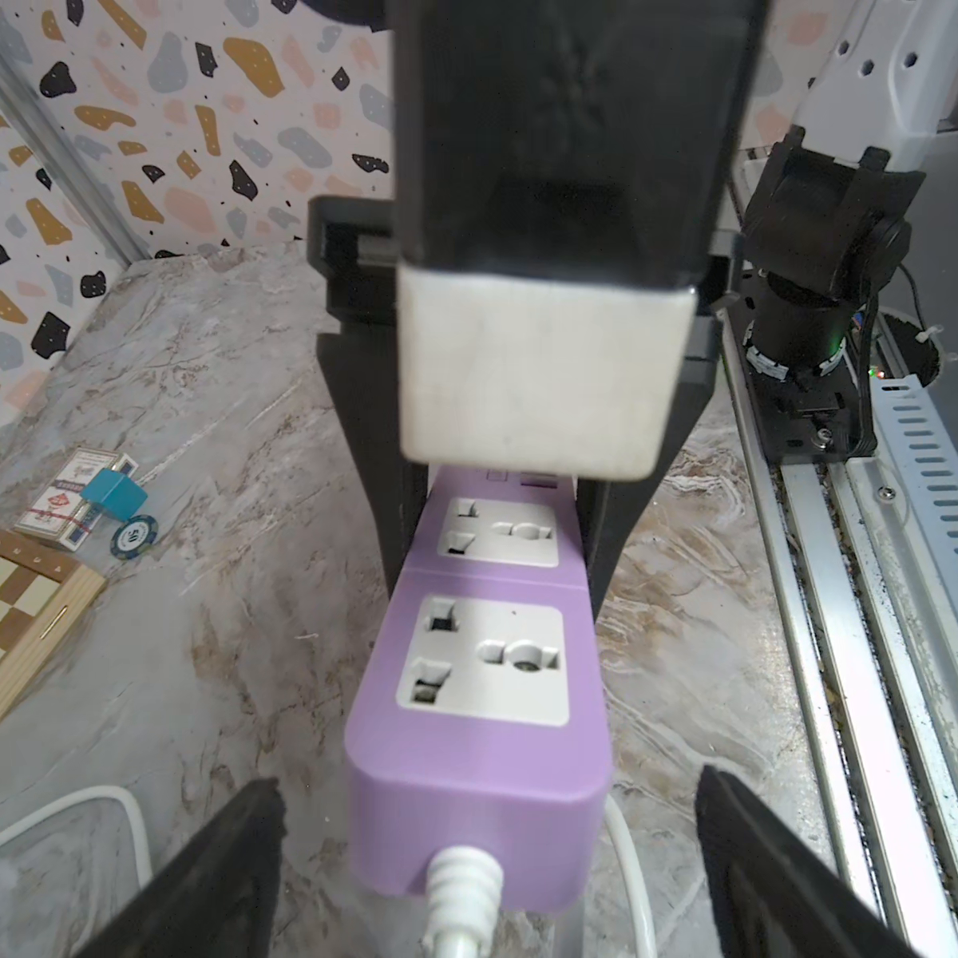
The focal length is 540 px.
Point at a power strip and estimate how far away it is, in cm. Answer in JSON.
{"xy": [473, 780], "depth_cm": 7.3}
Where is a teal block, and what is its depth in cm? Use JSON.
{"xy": [115, 492], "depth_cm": 44.8}
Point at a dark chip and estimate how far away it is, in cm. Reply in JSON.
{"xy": [138, 536], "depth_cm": 44.8}
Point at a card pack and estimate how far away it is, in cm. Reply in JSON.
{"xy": [66, 498], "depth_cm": 46.2}
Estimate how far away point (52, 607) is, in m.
0.390
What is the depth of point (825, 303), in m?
0.360
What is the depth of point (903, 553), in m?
0.335
